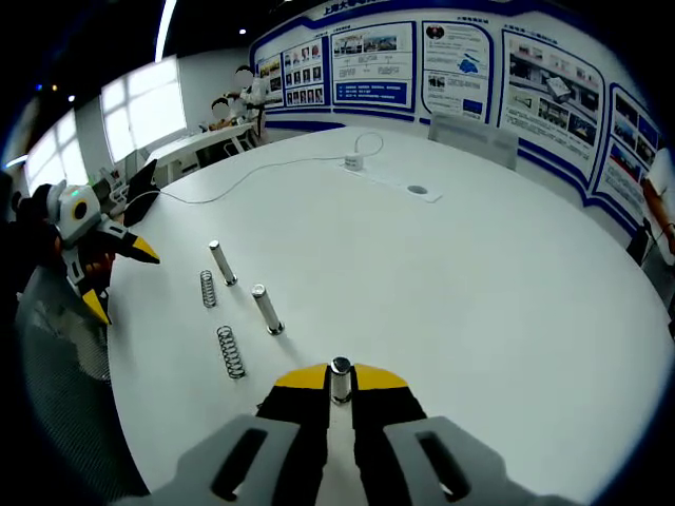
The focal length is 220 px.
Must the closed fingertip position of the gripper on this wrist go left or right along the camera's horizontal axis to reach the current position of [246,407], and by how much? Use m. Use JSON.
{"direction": "left", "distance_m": 0.083}

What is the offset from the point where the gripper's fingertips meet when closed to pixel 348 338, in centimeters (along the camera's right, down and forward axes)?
(0.2, 1.0, 6.9)

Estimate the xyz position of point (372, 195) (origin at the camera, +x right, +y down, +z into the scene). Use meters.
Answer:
(0.058, -0.120, 0.401)

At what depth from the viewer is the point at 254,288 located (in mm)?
164

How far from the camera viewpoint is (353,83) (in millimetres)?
2005

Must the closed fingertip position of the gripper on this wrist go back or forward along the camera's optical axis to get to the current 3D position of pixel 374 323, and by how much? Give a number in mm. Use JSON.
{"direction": "forward", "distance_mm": 80}

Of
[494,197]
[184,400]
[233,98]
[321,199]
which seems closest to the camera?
[184,400]

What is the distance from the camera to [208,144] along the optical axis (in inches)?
63.30

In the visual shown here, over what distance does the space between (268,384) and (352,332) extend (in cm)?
9.1

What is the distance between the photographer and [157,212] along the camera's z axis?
1.378ft

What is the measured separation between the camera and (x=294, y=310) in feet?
0.716

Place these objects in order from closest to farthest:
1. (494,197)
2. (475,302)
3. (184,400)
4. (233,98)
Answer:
(184,400) < (475,302) < (494,197) < (233,98)

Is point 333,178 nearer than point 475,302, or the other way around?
point 475,302

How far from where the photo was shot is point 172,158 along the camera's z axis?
1409mm

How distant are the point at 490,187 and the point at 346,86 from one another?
2.530 metres

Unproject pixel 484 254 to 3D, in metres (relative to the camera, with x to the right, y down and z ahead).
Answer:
(0.207, -0.008, 0.275)

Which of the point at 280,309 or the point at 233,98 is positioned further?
the point at 233,98

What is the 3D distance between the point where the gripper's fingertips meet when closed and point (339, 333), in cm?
7.4

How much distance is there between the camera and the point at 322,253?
28.2 centimetres

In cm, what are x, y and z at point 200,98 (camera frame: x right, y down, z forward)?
(-266.2, -305.8, 272.5)

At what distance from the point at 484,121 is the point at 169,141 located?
15.563 feet

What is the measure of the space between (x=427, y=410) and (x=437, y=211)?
31.8 centimetres

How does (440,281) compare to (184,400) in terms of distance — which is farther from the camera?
(440,281)

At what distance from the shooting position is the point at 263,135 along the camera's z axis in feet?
7.299

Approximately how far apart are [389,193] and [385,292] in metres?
0.243

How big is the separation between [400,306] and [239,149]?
221.6cm

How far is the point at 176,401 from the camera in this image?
0.438 ft
